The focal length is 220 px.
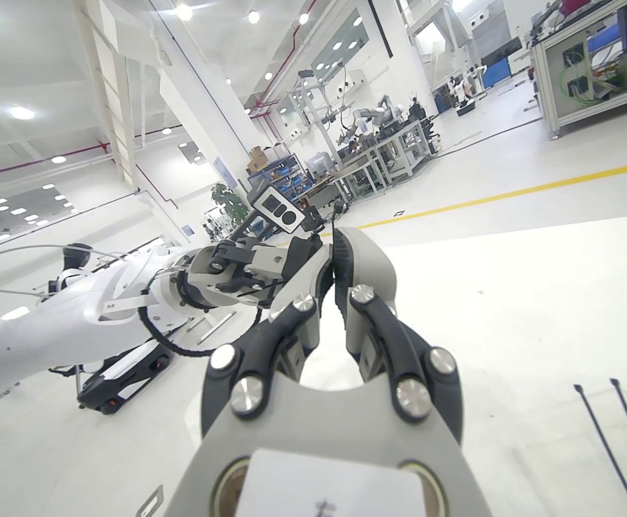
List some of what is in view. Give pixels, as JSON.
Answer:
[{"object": "zip tie", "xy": [334, 226]}]

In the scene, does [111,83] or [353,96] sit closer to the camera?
[111,83]

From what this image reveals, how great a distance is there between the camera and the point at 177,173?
6.334 metres

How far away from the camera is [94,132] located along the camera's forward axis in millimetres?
5465

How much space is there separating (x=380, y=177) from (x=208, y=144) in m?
3.562

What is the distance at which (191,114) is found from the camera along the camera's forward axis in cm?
420.1

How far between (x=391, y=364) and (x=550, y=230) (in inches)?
20.13

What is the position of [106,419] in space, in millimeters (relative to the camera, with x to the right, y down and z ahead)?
(-2063, 1626, 1984)

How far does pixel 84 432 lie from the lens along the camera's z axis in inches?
77.59

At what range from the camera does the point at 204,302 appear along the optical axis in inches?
8.57

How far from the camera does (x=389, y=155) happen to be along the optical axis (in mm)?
3854

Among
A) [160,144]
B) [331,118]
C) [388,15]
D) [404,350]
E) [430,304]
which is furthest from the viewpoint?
[160,144]

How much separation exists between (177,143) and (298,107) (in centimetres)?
453.3

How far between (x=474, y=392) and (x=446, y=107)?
7.038 m

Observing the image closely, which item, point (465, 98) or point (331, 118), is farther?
point (465, 98)

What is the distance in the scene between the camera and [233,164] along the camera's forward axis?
15.207 feet

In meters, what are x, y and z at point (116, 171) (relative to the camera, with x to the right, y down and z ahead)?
(-5.999, -1.970, 6.071)

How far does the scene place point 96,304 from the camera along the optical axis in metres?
0.253
